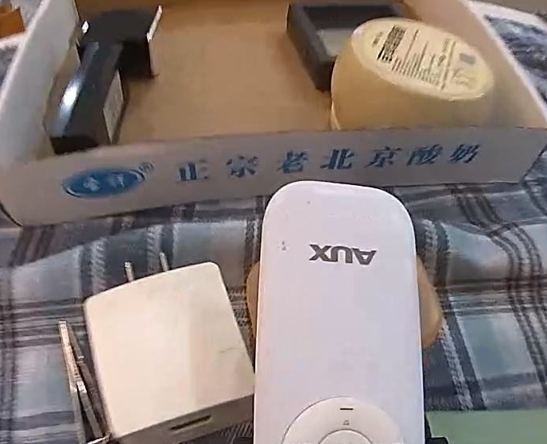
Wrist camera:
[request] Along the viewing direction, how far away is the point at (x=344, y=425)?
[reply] 9.8 cm
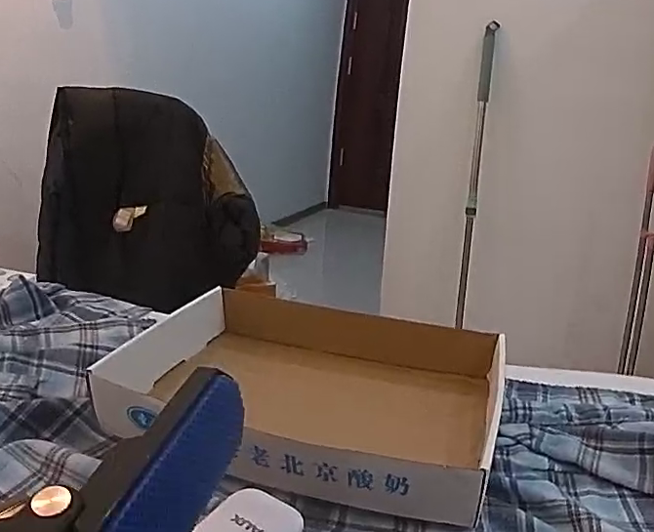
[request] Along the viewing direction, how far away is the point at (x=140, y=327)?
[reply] 48.5 cm
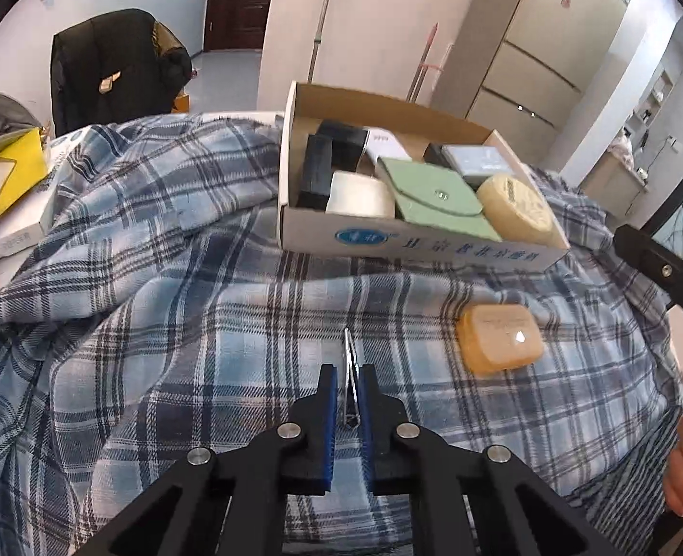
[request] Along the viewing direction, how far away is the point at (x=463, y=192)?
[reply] 19.9 cm
